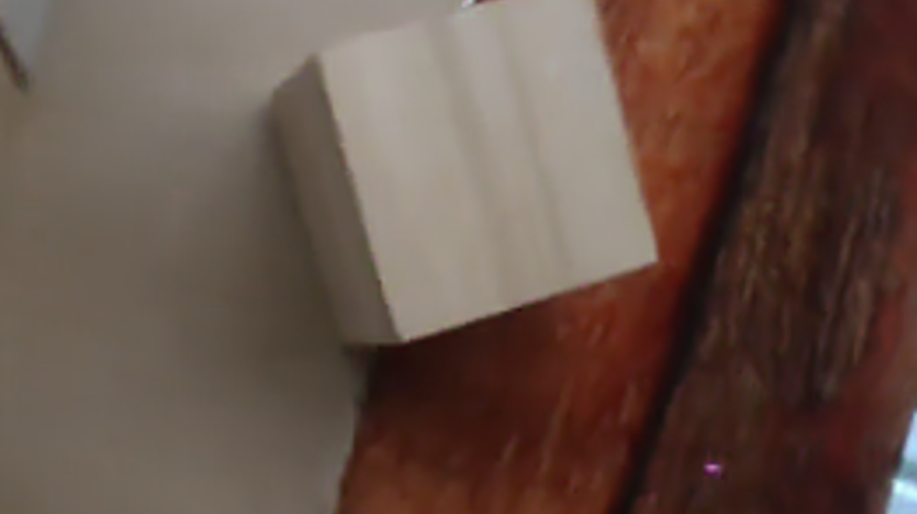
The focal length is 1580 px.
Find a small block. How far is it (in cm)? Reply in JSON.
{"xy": [456, 145], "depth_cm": 31.5}
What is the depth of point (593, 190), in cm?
32.0
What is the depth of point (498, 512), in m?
0.383
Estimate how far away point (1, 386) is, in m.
0.369
